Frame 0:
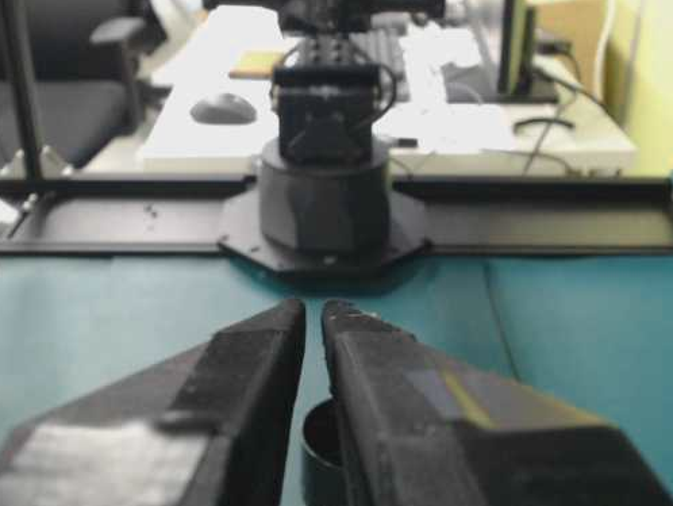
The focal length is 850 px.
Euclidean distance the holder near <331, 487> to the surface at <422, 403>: 39 cm
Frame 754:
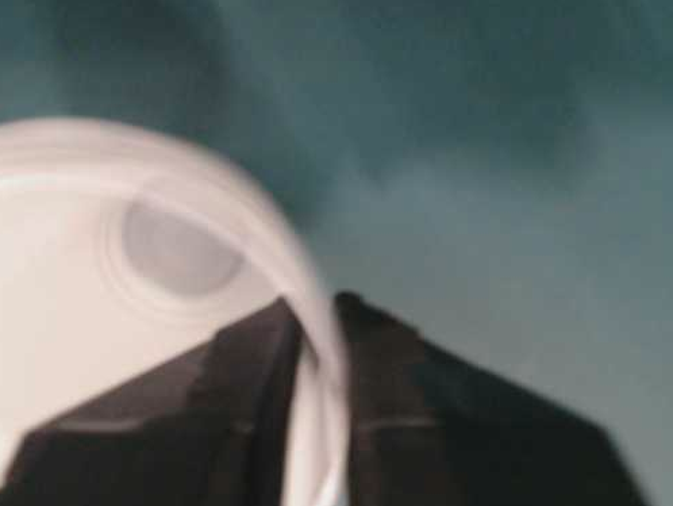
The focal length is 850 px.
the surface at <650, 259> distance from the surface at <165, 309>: 11 cm
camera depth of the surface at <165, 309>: 18 cm
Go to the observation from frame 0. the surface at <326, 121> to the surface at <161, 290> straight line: 21 cm
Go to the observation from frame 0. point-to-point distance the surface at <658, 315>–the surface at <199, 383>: 71 cm
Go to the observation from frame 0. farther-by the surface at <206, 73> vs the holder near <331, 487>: 105 cm
